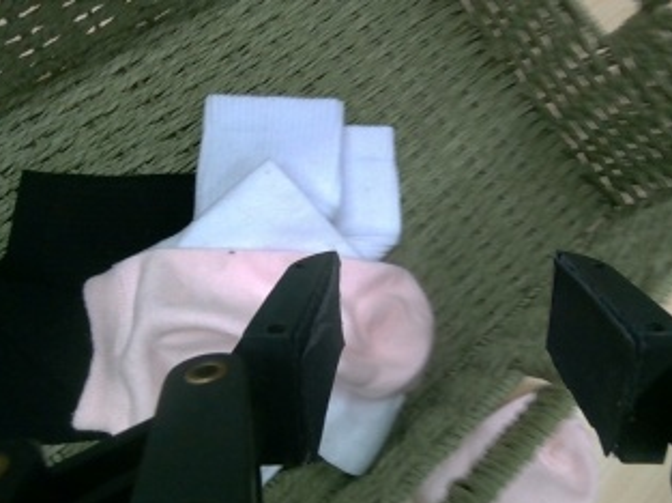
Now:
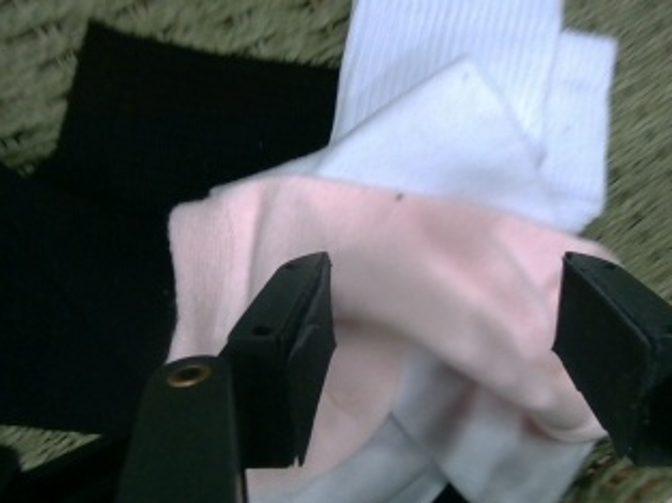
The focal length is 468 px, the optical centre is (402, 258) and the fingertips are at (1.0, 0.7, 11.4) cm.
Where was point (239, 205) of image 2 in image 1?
[127, 271]
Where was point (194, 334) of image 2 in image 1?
[103, 357]
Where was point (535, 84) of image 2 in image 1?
[330, 166]
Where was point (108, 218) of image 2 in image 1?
[42, 292]
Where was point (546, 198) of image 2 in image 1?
[342, 239]
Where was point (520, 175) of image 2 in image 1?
[316, 227]
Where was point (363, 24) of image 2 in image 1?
[210, 144]
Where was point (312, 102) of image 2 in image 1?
[181, 200]
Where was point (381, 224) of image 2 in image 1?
[221, 271]
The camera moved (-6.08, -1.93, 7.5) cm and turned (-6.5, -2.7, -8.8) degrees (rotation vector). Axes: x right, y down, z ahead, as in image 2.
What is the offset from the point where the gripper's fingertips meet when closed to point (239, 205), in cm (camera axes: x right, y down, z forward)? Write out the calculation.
Match in image 1: (127, 271)
Lens distortion: small
Corrected for the turn = (127, 271) rotated by (6.5, 2.7, 8.8) degrees = (159, 178)
Disparity in x = 159 - 239 = -80 px
Pixels from centre = 159 - 402 = -243 px
Depth = (focal length · move right - pixels from centre · move ahead) / disparity = (468 · (-6.08) - (-243) · 7.5) / (-80) = (-2845.44 - (-1822.5)) / (-80) = -1022.94 / (-80) = 12.8 cm
Right of the camera = (x - centre x) · depth / focal length = (239 - 402) · 12.8 / 468 = -4.5 cm
Down from the camera = (y - centre y) · depth / focal length = (205 - 258) · 12.8 / 468 = -1.4 cm
Offset = (right, down, depth) - fingertips = (-4.5, -1.4, 12.8) - (1.0, 0.7, 11.4) = (-5.5, -2.1, 1.4) cm
If I closed now, would that point be between the fingertips? no
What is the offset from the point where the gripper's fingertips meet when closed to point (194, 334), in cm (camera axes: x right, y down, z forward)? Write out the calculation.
Match in image 1: (103, 357)
Lens distortion: small
Corrected for the turn = (103, 357) rotated by (6.5, 2.7, 8.8) degrees = (129, 258)
Disparity in y = 258 - 334 = -76 px
Pixels from centre = 258 - 258 = 0 px
Depth = (focal length · move down - pixels from centre · move ahead) / disparity = (468 · (-1.93) - 0 · 7.5) / (-76) = (-903.24 - 0) / (-76) = -903.24 / (-76) = 11.9 cm
Right of the camera = (x - centre x) · depth / focal length = (194 - 402) · 11.9 / 468 = -5.3 cm
Down from the camera = (y - centre y) · depth / focal length = (334 - 258) · 11.9 / 468 = 1.9 cm
Offset = (right, down, depth) - fingertips = (-5.3, 1.9, 11.9) - (1.0, 0.7, 11.4) = (-6.3, 1.2, 0.5) cm
If I closed now, would that point be between the fingertips? no
